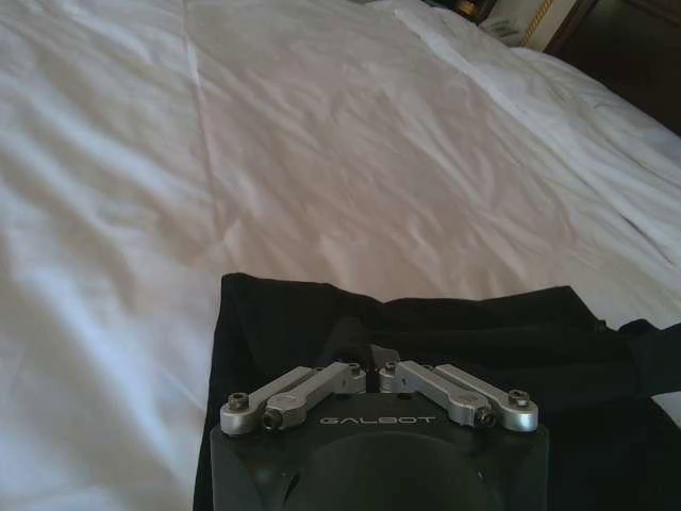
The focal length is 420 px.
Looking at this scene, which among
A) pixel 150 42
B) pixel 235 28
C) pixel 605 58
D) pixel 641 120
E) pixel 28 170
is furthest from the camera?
pixel 605 58

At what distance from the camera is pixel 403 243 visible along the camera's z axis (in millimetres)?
511

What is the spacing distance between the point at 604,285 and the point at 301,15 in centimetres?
88.2

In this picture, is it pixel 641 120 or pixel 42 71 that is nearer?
pixel 42 71

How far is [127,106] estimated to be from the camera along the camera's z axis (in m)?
0.484

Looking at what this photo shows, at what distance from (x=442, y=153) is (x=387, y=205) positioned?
0.828 ft

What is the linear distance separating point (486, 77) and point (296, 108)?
0.759 m

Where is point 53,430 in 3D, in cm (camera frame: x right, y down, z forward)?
(-16.5, 9.7, 23.8)

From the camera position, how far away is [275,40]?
0.819 meters

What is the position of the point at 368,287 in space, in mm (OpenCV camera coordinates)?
(27, 27, 423)

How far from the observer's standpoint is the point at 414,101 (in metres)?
0.842

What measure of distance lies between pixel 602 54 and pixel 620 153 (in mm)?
1195

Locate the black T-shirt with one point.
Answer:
(458,335)

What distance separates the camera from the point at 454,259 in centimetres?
52.8

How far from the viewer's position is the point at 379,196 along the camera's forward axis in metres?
0.565

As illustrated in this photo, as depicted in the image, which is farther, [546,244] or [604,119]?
[604,119]

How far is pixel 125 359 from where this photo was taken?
0.912 feet

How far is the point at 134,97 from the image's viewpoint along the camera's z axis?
0.502m
